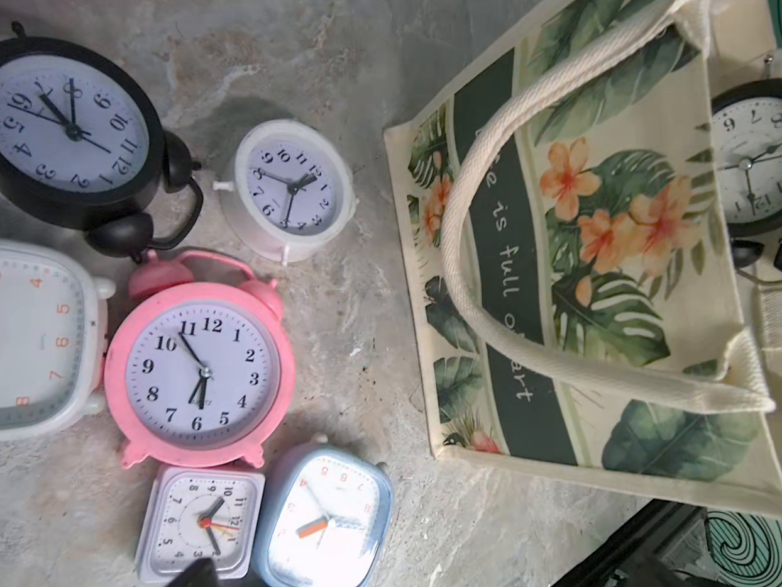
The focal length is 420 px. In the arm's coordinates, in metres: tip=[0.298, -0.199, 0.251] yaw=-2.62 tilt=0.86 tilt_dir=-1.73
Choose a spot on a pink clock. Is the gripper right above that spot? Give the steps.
Pink clock: at (200, 361)
Going straight down, the gripper lands at: (228, 466)
Error right in the picture ~ -0.018 m
Error up in the picture ~ 0.060 m
Picture right, in the arm's axes = (cos(yaw), sin(yaw)) = (cos(-2.62), sin(-2.62)) = (-0.867, -0.498)
Picture up, in the arm's axes = (-sin(yaw), cos(yaw)) = (0.498, -0.867)
Move = error right * picture right + error up * picture up = -0.018 * (-0.867, -0.498) + 0.060 * (0.498, -0.867) = (0.045, -0.043) m
Target = tip + move = (0.298, -0.199) + (0.045, -0.043) = (0.343, -0.242) m
Length of the move = sqrt(0.045**2 + (-0.043)**2) = 0.062 m
Lined up (within 0.02 m)? 0.062 >= 0.02, so no
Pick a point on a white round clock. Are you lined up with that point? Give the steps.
White round clock: at (288, 199)
Going straight down, the gripper lands at: (228, 466)
Error right in the picture ~ 0.032 m
Error up in the picture ~ 0.173 m
Picture right, in the arm's axes = (cos(yaw), sin(yaw)) = (cos(-2.62), sin(-2.62)) = (-0.867, -0.498)
Picture up, in the arm's axes = (-sin(yaw), cos(yaw)) = (0.498, -0.867)
Move = error right * picture right + error up * picture up = 0.032 * (-0.867, -0.498) + 0.173 * (0.498, -0.867) = (0.058, -0.166) m
Target = tip + move = (0.298, -0.199) + (0.058, -0.166) = (0.356, -0.365) m
Length of the move = sqrt(0.058**2 + (-0.166)**2) = 0.176 m
Lined up (within 0.02 m)? 0.176 >= 0.02, so no
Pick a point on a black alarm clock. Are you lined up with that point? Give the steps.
Black alarm clock: at (58, 117)
Going straight down, the gripper lands at: (228, 466)
Error right in the picture ~ -0.098 m
Error up in the picture ~ 0.182 m
Picture right, in the arm's axes = (cos(yaw), sin(yaw)) = (cos(-2.62), sin(-2.62)) = (-0.867, -0.498)
Picture up, in the arm's axes = (-sin(yaw), cos(yaw)) = (0.498, -0.867)
Move = error right * picture right + error up * picture up = -0.098 * (-0.867, -0.498) + 0.182 * (0.498, -0.867) = (0.176, -0.109) m
Target = tip + move = (0.298, -0.199) + (0.176, -0.109) = (0.474, -0.308) m
Length of the move = sqrt(0.176**2 + (-0.109)**2) = 0.207 m
Lined up (within 0.02 m)? 0.207 >= 0.02, so no
